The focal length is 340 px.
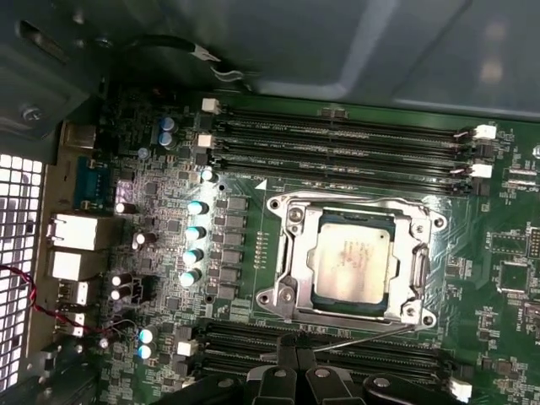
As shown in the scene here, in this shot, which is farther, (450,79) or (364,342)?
(364,342)

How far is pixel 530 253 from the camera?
0.187 m

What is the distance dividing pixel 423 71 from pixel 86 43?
14.8 centimetres

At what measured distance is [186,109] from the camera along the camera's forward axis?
7.89 inches

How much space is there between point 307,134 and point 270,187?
0.123ft

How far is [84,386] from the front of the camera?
191mm

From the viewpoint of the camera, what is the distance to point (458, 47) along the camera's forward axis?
0.411ft

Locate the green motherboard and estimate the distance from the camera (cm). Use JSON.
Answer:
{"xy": [506, 354], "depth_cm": 18.7}

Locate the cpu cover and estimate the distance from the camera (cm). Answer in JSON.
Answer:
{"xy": [291, 273], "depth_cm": 18.9}

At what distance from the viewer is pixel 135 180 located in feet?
0.660

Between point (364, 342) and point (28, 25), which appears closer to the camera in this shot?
point (28, 25)

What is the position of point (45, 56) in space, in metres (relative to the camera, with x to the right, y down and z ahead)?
(-0.084, -0.057, 0.124)

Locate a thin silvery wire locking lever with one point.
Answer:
(351, 342)

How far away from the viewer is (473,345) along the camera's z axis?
18.8cm

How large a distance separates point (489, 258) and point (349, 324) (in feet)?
0.288

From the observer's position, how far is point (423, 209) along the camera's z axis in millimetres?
187

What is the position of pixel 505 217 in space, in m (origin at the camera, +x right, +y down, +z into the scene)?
(0.135, 0.006, 0.188)

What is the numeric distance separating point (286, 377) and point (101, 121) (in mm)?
177

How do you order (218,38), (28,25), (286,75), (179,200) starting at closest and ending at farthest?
(28,25)
(218,38)
(286,75)
(179,200)

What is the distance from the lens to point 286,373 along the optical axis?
0.102m
